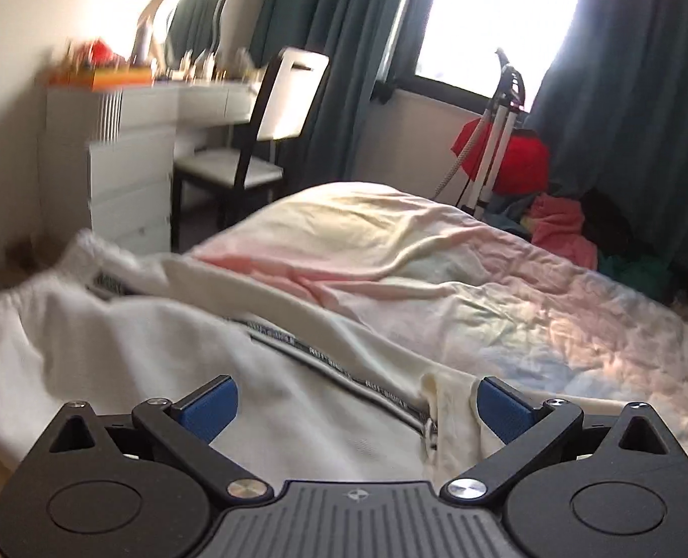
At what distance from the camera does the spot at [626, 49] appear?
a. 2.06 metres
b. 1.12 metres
b. 1.12 metres

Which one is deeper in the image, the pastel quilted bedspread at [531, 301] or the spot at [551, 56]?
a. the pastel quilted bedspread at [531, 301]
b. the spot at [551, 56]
b. the spot at [551, 56]

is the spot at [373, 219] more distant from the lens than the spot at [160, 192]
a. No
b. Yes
a. No

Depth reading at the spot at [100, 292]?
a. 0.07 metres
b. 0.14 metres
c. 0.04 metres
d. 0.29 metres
d. 0.29 metres

